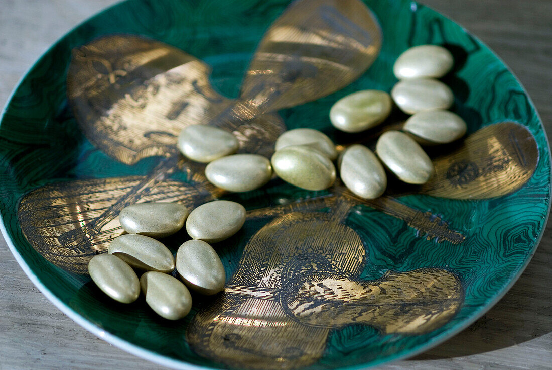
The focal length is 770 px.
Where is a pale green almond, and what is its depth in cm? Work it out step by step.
Position in the image: (153, 218)
Edge pixels: (119, 220), (187, 216)
Apparent size = sqrt((187 - 119)**2 + (220 - 216)**2) = 68 px
True size ~ 2.7 cm
Distance from the camera = focal length * true size / apparent size = 770 * 2.7 / 68 = 30.6 cm
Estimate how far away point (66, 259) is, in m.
0.29
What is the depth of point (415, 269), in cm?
30.5
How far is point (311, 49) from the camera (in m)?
0.39
